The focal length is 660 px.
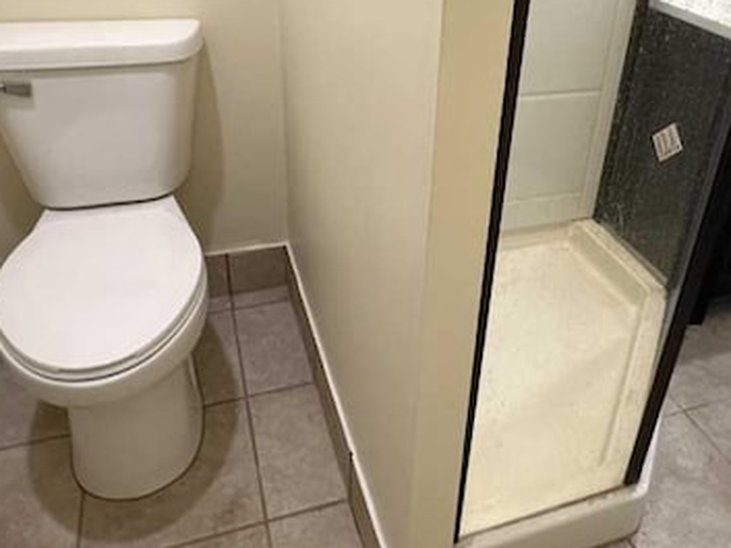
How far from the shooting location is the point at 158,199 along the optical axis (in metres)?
1.62

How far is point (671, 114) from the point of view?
130 centimetres

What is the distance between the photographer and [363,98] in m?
0.98

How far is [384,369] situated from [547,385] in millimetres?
561

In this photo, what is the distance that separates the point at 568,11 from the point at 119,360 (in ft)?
4.29

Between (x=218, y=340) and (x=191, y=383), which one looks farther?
(x=218, y=340)

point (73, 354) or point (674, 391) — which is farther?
point (674, 391)

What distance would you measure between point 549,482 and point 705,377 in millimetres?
685

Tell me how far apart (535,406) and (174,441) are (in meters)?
0.76

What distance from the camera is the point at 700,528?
1.39 meters

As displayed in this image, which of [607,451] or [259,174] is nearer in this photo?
[607,451]

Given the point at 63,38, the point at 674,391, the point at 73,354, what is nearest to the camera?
the point at 73,354

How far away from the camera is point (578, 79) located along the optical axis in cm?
169

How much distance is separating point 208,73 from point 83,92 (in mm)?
319

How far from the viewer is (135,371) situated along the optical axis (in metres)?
1.20

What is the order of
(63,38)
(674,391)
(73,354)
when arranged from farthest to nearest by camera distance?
(674,391), (63,38), (73,354)

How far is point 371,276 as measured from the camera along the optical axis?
108cm

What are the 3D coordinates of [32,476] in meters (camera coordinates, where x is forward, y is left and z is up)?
(1.55, 0.69, -0.41)

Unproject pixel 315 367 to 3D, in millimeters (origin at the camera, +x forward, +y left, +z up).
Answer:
(1715, 116, -222)

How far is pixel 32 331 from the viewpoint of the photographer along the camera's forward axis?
1.23 metres

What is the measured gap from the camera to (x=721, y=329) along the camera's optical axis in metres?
1.88

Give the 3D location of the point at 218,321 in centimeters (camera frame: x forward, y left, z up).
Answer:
(195, 40, -12)

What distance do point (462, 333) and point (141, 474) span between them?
0.88 m
